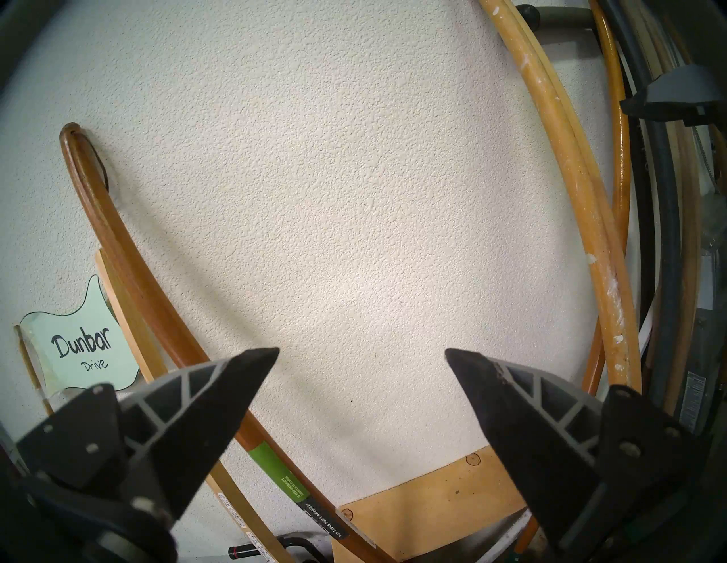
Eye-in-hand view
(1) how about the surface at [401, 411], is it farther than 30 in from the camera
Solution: No.
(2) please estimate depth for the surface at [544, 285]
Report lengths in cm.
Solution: The camera is 41.8 cm from the surface at [544, 285].
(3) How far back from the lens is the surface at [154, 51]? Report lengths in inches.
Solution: About 9.1 in.
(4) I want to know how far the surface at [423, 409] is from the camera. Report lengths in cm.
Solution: I'd say 44.9 cm.
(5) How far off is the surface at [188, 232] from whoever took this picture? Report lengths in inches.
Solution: Depth: 11.8 in.
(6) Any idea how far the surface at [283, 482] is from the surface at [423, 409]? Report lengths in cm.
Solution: About 25.3 cm.
